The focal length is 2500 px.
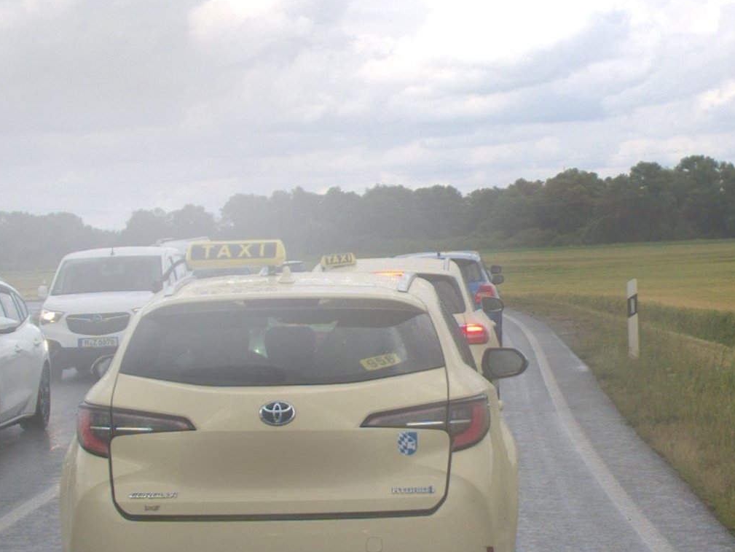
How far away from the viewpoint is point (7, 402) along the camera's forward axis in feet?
65.9

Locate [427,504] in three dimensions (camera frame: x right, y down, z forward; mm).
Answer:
(210, 800, 8771)

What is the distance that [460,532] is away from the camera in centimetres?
875

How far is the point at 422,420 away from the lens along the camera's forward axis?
8.84 m

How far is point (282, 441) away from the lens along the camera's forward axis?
8.76 metres

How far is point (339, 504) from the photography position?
8.75 metres

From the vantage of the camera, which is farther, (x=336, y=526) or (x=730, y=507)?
(x=730, y=507)

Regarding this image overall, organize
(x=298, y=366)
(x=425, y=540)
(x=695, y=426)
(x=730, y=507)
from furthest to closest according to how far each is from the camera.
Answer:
1. (x=695, y=426)
2. (x=730, y=507)
3. (x=298, y=366)
4. (x=425, y=540)

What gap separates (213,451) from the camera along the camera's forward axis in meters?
8.78

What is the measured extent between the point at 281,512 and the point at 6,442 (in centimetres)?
1196

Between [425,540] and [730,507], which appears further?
[730,507]

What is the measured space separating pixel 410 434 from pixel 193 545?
86 centimetres

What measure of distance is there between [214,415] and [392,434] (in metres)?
0.63

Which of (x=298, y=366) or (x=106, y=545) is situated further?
(x=298, y=366)

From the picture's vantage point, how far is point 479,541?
8.77 meters

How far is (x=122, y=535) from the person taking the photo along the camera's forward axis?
8819 millimetres

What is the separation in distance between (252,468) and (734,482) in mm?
7194

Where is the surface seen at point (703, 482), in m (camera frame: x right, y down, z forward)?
(2.18, 1.33, 16.18)

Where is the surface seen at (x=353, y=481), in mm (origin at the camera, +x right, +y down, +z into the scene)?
(-50, 717, 8780)

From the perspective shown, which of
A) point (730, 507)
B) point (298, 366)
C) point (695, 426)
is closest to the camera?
point (298, 366)

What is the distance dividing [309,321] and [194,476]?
2.55 ft

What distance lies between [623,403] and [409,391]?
1533 cm

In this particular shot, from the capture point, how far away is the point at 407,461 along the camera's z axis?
8.76 meters
